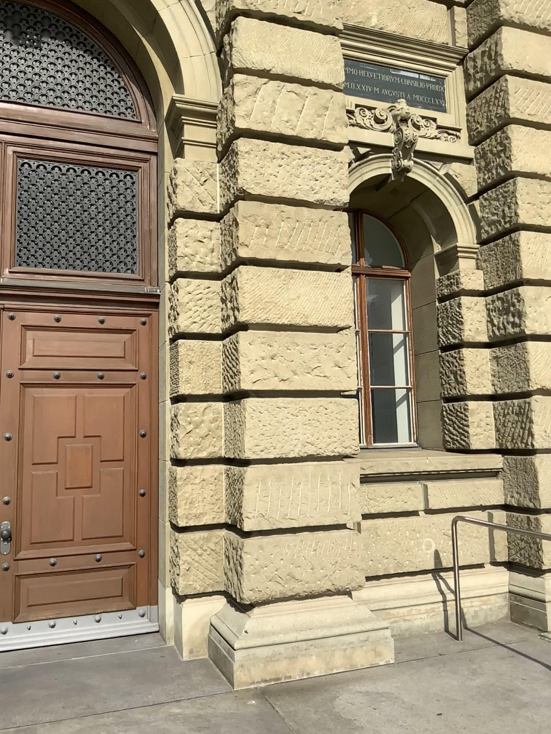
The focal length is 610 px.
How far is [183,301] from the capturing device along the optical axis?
16.3ft

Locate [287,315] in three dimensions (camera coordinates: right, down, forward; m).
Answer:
(0.10, -0.34, 4.70)

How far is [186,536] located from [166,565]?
0.98 feet

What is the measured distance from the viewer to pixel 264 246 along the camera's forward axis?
15.6 ft

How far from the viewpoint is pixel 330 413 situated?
185 inches

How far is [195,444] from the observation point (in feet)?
15.9

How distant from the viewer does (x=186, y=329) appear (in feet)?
16.1

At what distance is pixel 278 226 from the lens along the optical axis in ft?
15.7

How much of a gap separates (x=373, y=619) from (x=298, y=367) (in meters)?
1.95

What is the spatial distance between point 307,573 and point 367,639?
2.08 feet

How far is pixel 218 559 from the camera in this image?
15.4 ft

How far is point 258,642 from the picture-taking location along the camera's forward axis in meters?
4.12

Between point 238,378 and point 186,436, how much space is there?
27.9 inches

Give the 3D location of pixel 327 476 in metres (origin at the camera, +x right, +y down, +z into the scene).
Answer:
(0.40, 0.89, 4.63)

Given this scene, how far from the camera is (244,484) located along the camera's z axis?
4.50 m

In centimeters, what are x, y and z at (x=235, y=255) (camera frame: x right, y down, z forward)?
(-30, -80, 470)
